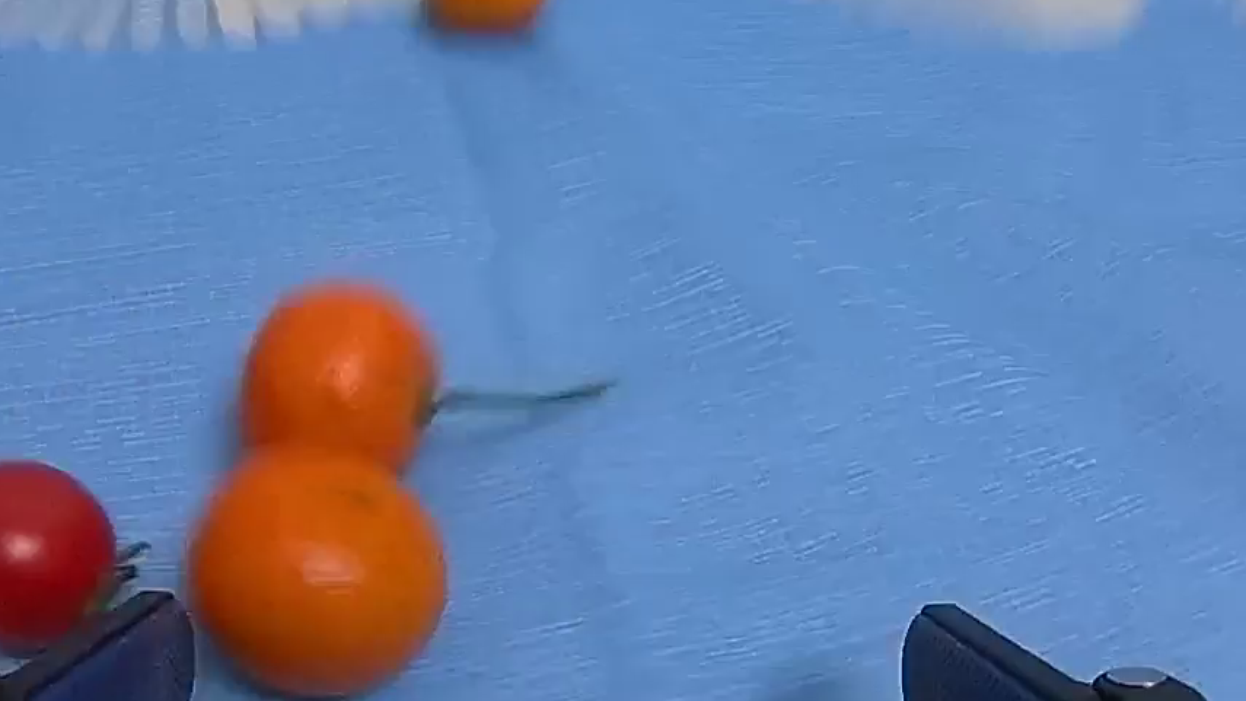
Operator: Is the orange at (312, 561) narrow enough to fit in the gripper, which opens to 0.053m? Write 1 for yes and 0 for no.
Robot: 1
Operator: Move the orange at (312, 561), not the camera: which way, horizontally, gets it centred in the image?
Robot: right
